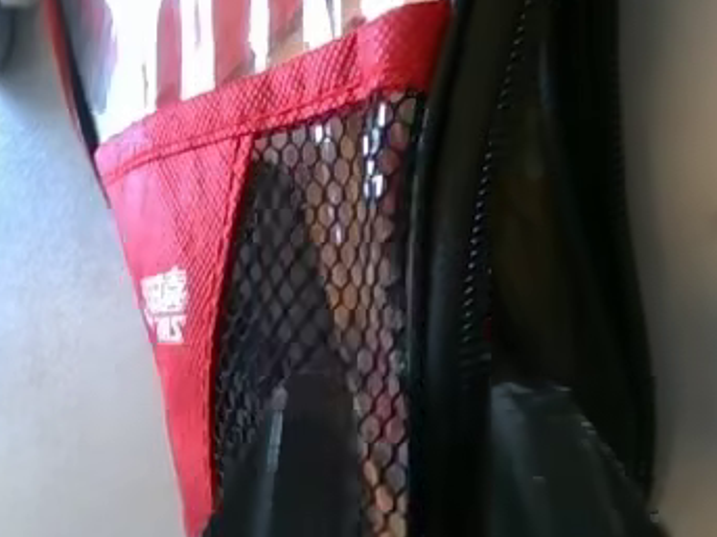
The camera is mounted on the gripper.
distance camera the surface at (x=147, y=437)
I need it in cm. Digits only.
24.3
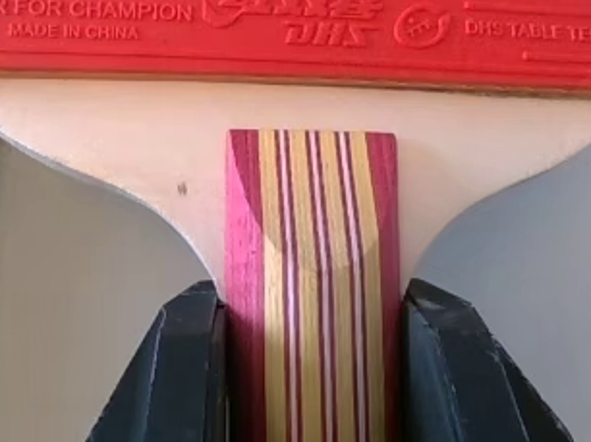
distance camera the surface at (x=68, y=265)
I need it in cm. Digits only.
18.1
